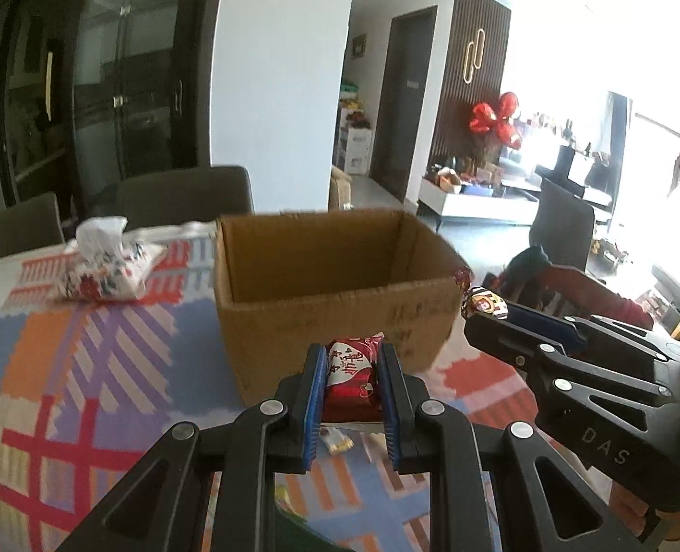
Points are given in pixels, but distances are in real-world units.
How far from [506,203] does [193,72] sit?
8.774 feet

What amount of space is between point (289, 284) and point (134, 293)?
24.6 centimetres

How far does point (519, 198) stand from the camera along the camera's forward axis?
2486 millimetres

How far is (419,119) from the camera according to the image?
2.494 metres

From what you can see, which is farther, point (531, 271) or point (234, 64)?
point (234, 64)

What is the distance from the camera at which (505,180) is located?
8.397 feet

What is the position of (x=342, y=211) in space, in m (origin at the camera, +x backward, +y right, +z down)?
(-0.343, 0.003, -0.076)

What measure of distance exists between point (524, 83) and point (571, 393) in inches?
129.79

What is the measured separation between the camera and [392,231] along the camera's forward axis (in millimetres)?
379

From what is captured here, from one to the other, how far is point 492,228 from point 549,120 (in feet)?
4.965

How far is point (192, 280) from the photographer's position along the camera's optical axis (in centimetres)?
45.1

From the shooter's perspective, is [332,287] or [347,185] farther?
[347,185]

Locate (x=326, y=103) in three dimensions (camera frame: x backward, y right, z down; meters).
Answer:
(-1.230, -0.070, -0.819)

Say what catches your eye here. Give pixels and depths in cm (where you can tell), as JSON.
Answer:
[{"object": "tissue pack", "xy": [105, 264], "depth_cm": 36.5}, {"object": "small candy", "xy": [336, 441], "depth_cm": 25.9}, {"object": "red snack packet", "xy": [352, 379], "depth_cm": 10.9}, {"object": "green packet", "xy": [307, 546]}, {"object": "open cardboard box", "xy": [336, 297], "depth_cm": 22.0}, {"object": "patterned tablecloth", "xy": [91, 359]}]

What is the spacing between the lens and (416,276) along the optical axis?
0.369 metres

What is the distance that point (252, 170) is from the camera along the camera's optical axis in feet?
4.306

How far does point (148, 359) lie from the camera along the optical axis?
31.1 centimetres

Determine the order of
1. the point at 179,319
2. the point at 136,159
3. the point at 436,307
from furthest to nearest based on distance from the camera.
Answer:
1. the point at 136,159
2. the point at 179,319
3. the point at 436,307
